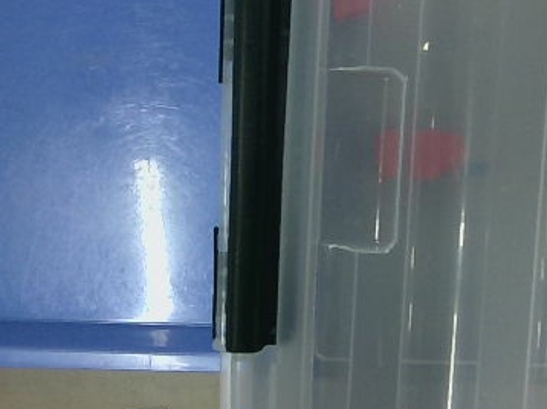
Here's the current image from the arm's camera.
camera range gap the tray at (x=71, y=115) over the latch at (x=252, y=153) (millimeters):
177
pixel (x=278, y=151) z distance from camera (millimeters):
322
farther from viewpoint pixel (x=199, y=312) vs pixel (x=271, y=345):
pixel (x=199, y=312)
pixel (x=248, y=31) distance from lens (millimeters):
312
